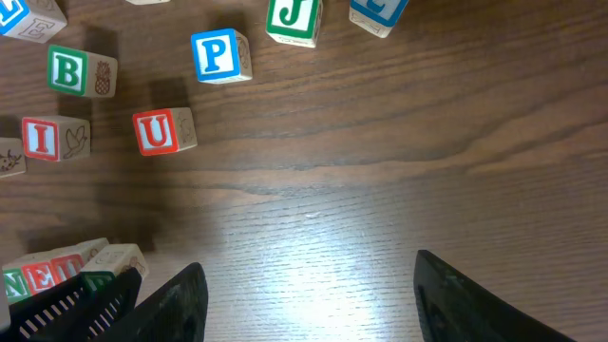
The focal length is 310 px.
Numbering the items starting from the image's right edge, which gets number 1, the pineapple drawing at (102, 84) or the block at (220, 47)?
The block
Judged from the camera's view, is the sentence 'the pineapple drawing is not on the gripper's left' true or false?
False
